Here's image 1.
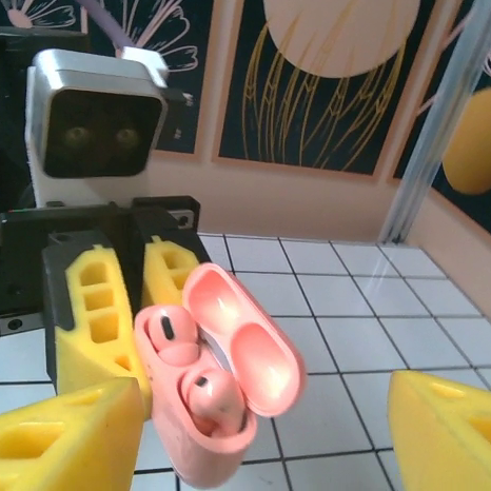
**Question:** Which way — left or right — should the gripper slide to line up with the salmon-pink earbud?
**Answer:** left

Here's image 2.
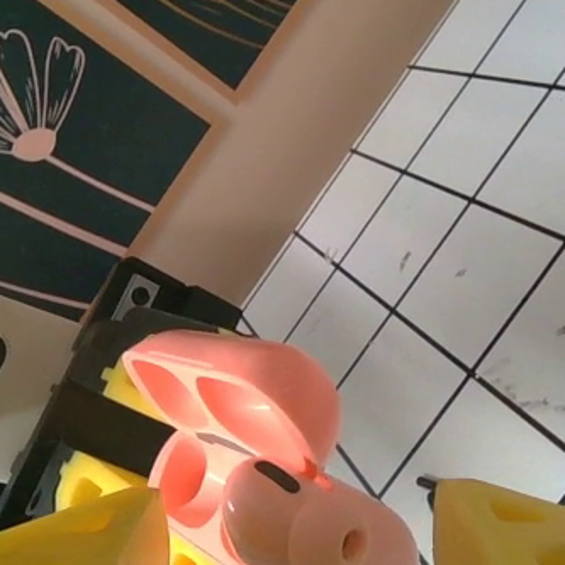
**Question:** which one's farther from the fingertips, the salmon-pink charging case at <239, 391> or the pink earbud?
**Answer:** salmon-pink charging case

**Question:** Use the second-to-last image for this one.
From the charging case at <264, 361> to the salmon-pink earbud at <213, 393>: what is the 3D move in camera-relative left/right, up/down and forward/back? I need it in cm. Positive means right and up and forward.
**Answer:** -1.4, -0.6, -1.0

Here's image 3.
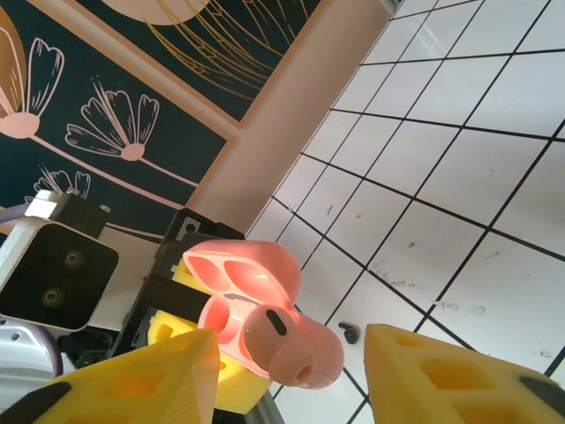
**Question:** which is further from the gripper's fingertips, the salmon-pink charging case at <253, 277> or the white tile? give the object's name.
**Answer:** white tile

